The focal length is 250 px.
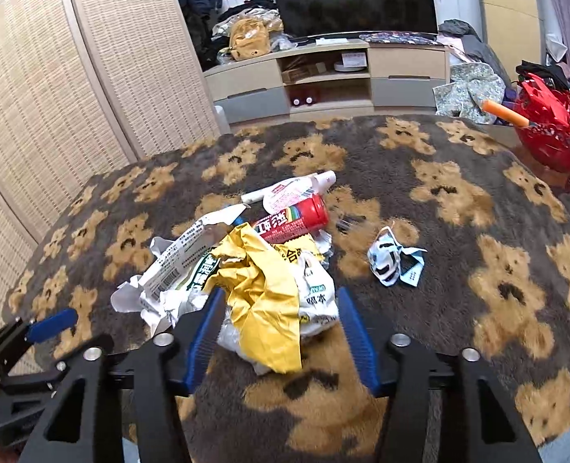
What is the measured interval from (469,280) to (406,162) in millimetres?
193

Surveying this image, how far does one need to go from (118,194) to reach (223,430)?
1.632 feet

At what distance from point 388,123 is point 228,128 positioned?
1.273 m

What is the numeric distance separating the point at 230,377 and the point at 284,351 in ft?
0.258

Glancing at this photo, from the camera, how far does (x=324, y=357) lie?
0.564ft

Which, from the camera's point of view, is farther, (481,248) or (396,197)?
(396,197)

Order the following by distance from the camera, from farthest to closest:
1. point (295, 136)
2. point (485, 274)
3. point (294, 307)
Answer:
point (295, 136)
point (485, 274)
point (294, 307)

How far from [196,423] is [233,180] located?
0.320 meters

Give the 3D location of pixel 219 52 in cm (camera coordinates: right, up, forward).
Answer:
(-42.3, 117.6, 131.6)

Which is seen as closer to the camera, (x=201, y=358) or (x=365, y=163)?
(x=201, y=358)

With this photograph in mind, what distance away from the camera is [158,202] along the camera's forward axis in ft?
1.254

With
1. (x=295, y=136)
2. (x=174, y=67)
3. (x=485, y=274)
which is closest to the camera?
(x=485, y=274)

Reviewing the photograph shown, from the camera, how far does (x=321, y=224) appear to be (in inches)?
9.00

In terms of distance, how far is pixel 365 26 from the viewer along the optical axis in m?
1.196

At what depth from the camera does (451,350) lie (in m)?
0.145

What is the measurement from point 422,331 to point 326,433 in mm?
104

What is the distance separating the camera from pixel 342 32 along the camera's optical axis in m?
1.259

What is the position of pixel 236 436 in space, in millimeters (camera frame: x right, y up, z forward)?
(-35, -151, 138)

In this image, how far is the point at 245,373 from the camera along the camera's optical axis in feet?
0.572

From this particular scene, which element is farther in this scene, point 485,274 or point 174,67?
point 174,67

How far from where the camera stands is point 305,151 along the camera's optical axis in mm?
383

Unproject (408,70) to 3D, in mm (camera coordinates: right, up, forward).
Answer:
(698, 898, 1077)

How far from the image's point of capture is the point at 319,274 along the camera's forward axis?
163 millimetres
